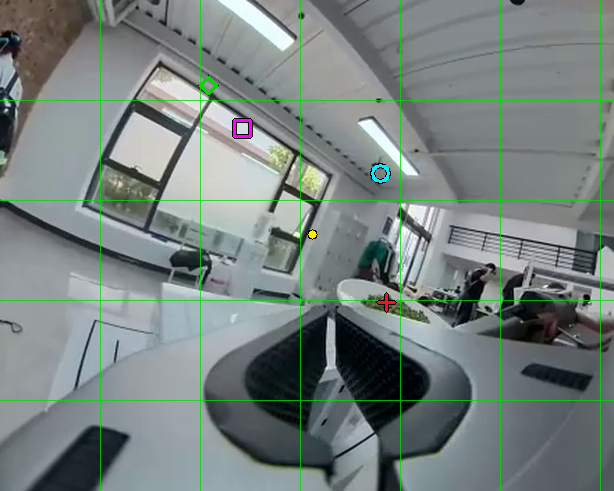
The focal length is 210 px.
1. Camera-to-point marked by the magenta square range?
3.02 m
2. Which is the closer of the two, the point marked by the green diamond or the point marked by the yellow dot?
the point marked by the green diamond
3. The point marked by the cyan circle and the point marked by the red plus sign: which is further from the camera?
the point marked by the cyan circle
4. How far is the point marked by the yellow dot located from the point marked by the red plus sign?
3.93 m
